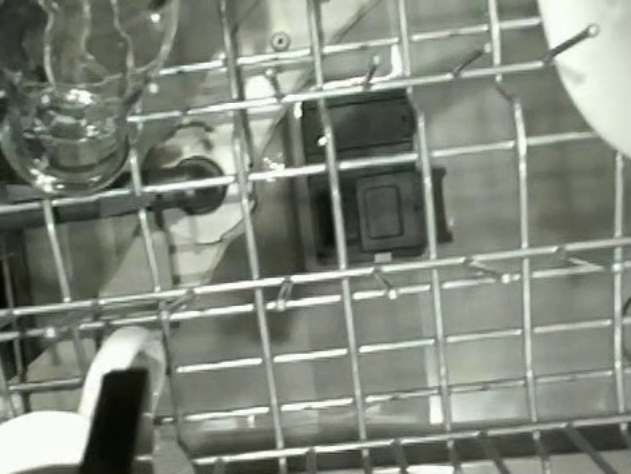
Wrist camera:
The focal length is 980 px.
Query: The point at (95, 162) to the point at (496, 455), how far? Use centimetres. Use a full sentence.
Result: The point at (496, 455) lies at a distance from the point at (95, 162) of about 23.0 cm.
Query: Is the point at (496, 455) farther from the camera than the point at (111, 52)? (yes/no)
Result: Yes
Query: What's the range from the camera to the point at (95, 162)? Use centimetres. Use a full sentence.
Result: The distance between the lens and the point at (95, 162) is 42.9 cm.
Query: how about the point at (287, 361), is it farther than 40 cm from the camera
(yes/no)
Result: Yes
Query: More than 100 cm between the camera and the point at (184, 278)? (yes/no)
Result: No
